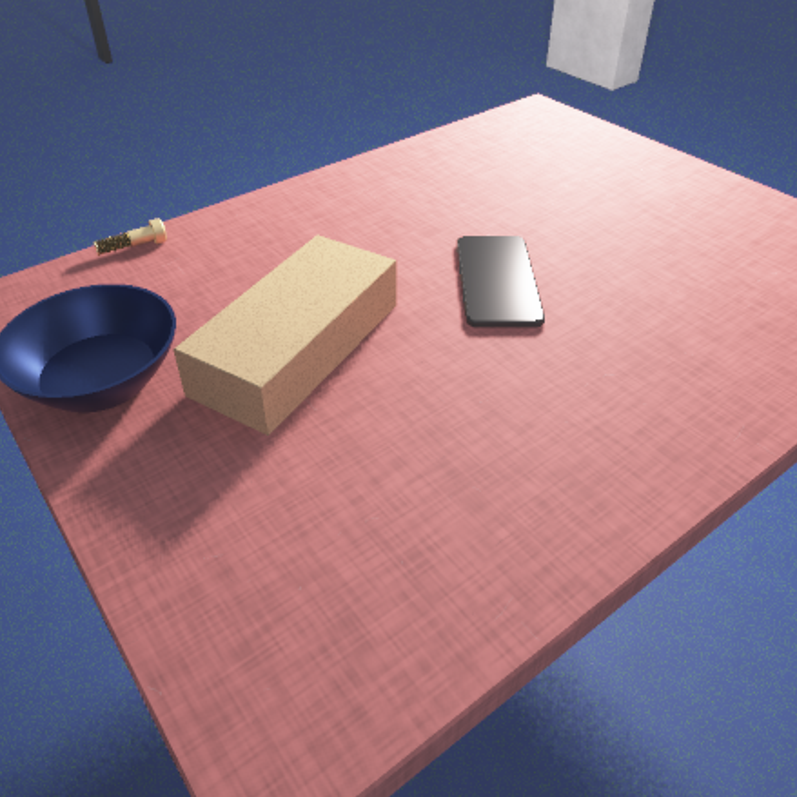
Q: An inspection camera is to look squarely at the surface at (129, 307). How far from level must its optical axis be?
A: ~31 deg
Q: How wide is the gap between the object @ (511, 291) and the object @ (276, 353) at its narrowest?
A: ~6 cm
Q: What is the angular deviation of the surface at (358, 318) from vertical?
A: ~0 deg
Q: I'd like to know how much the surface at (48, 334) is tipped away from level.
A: ~55 deg
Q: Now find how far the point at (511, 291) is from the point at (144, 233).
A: ~37 cm
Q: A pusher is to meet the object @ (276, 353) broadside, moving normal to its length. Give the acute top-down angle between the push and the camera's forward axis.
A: ~60 deg
